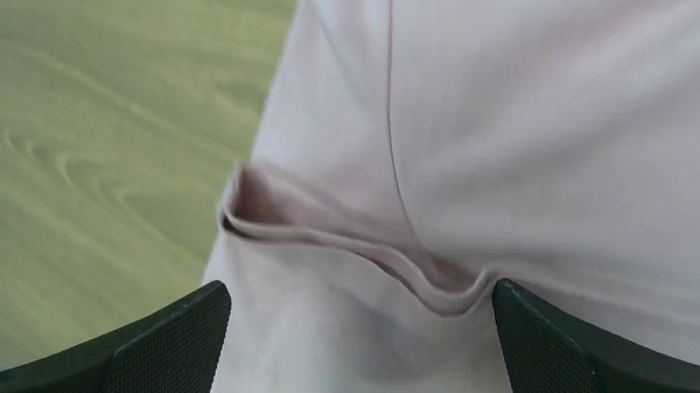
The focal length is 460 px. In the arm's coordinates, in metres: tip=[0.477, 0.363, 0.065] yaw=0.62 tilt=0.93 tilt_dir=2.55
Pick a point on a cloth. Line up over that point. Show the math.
Cloth: at (525, 116)
Where the gripper would land: (393, 279)
Gap right in the image: about 0.050 m
Gap up in the image: about 0.055 m
Image right, in the arm's axes = (cos(yaw), sin(yaw)) = (cos(0.62), sin(0.62)) = (0.814, 0.581)
Image up, in the arm's axes = (-sin(yaw), cos(yaw)) = (-0.581, 0.814)
Move = gap right * image right + gap up * image up = 0.050 * (0.814, 0.581) + 0.055 * (-0.581, 0.814) = (0.009, 0.074) m
Goal = tip + move = (0.477, 0.363) + (0.009, 0.074) = (0.486, 0.437) m
Distance to move = sqrt(0.009^2 + 0.074^2) = 0.075 m
Lined up before moving (within 0.02 m)? 0.075 >= 0.02, so no
